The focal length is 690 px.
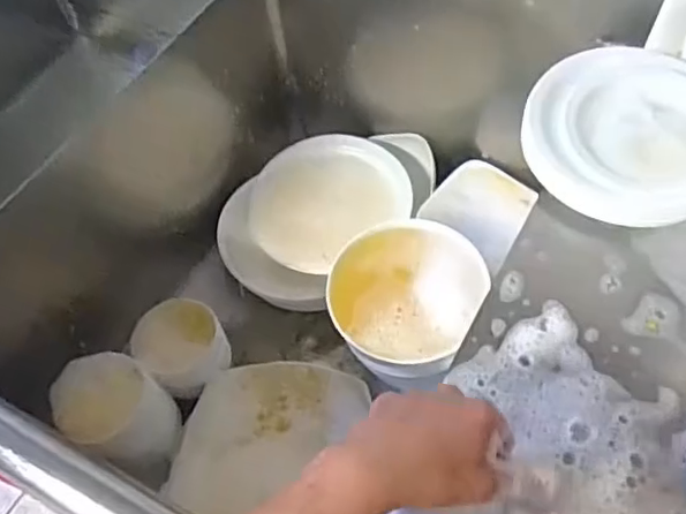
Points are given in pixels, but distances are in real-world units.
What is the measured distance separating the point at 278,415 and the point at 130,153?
14.70 inches

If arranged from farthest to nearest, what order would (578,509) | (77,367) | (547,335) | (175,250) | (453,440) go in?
1. (175,250)
2. (77,367)
3. (547,335)
4. (578,509)
5. (453,440)

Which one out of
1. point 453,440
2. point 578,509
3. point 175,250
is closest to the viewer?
point 453,440

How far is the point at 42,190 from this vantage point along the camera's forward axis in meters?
0.76

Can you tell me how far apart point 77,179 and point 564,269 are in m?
0.55

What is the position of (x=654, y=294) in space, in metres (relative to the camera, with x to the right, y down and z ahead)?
(0.261, 0.031, 0.575)

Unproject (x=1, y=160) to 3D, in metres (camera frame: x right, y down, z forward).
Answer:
(-0.477, -0.135, 0.979)

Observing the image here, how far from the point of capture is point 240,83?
1.01 metres

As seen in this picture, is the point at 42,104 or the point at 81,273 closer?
the point at 81,273

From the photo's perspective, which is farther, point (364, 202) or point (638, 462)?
point (364, 202)

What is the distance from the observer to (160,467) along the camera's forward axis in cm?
78.3

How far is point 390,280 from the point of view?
0.80 metres

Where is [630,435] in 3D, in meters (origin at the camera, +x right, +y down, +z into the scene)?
(0.214, 0.133, 0.511)

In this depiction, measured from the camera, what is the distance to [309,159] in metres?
1.00

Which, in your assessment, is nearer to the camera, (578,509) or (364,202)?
(578,509)

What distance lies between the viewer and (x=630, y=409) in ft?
1.71

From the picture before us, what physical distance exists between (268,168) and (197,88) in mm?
147

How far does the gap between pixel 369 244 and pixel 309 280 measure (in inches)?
5.53

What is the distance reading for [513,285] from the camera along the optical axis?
588mm

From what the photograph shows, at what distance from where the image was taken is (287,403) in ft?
2.73

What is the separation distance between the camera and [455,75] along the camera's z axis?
956mm

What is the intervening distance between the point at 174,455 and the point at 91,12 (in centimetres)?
77.9

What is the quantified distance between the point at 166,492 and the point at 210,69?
56.6cm
